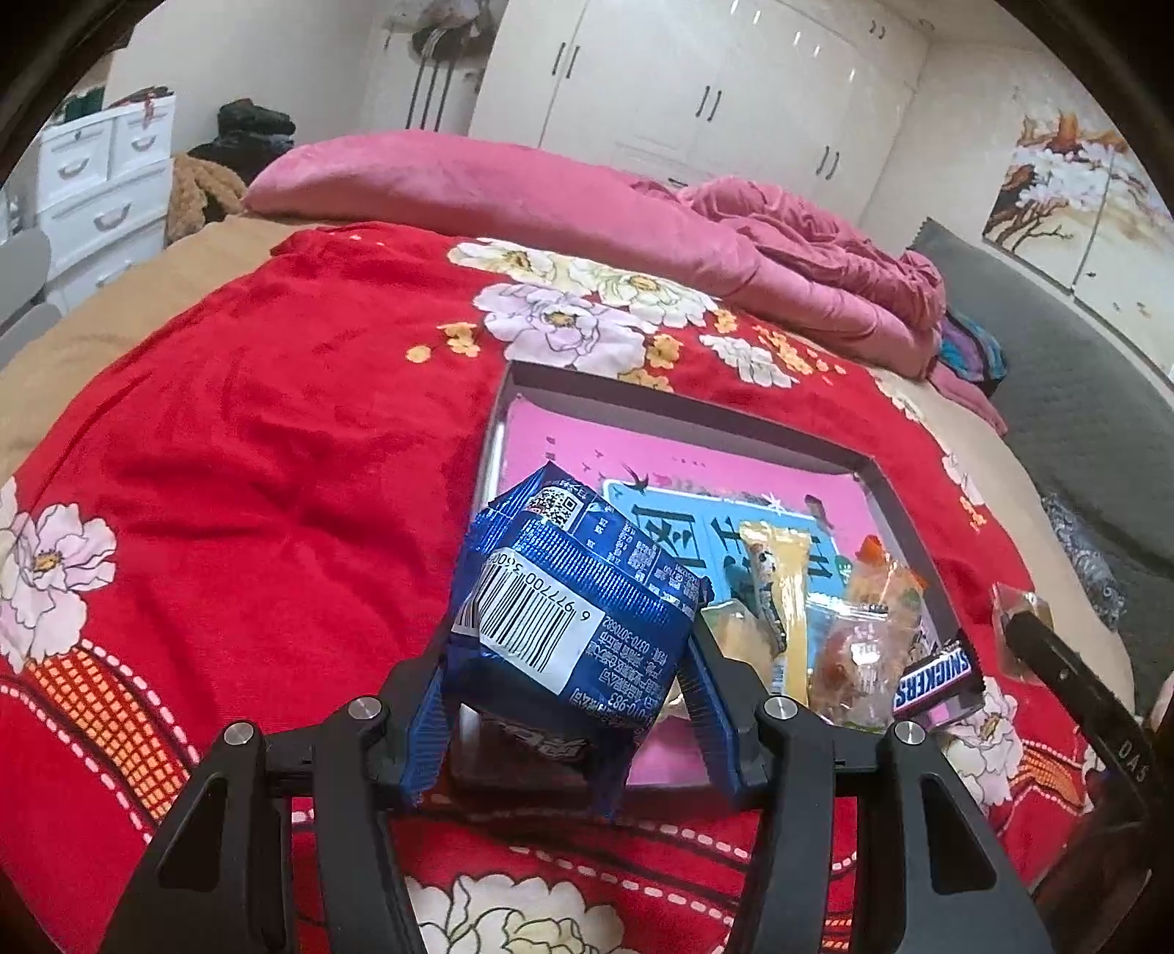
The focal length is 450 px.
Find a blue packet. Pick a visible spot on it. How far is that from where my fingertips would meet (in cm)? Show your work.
Where the fingertips would meet: at (577, 621), depth ≈ 13.1 cm
Blue packet: at (572, 614), depth ≈ 9.5 cm
Ahead = object depth - fingertip depth = 9.5 - 13.1 = -3.6 cm
Right of the fingertips ≈ -0.1 cm
Down from the fingertips ≈ -1.1 cm
Total distance = √(ahead² + right² + down²) = √((-3.6)² + (-0.1)² + (-1.1)²) = 3.8 cm
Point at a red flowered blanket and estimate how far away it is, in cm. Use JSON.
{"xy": [234, 531], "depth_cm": 17.1}
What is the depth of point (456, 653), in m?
0.090
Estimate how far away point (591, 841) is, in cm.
12.7
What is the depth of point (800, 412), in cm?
37.3
